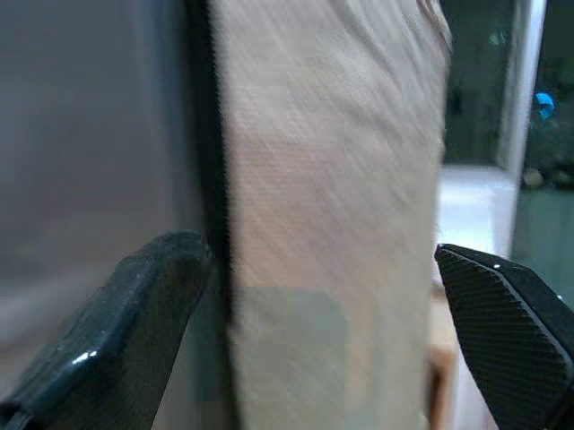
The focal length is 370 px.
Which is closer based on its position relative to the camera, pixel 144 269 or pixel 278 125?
pixel 144 269

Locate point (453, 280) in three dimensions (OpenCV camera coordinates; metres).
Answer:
(0.042, 0.017, 0.095)

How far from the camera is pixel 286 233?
0.402ft

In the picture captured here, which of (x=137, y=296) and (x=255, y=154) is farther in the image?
(x=255, y=154)

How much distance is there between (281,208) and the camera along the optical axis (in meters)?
0.119

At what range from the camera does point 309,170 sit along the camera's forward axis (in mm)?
123

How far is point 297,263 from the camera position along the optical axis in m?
0.129

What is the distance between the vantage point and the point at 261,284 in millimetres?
122

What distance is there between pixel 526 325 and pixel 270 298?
0.079m

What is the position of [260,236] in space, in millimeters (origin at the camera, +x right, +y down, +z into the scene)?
(-10, 7, 118)

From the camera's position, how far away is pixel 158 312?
7.0 cm

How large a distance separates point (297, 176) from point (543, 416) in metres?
0.086

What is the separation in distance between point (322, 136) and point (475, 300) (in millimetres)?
72

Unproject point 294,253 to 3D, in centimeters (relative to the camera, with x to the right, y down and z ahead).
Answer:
(0.1, 1.3, 12.7)

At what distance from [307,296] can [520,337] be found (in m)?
0.080

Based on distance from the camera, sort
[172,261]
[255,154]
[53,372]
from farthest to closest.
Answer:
[255,154]
[172,261]
[53,372]

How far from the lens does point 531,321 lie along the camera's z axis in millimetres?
64

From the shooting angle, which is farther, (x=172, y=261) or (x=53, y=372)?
(x=172, y=261)

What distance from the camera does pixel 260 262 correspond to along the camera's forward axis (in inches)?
4.70

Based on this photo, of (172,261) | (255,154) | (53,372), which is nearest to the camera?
(53,372)

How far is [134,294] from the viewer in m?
0.065

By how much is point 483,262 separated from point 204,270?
0.225 feet
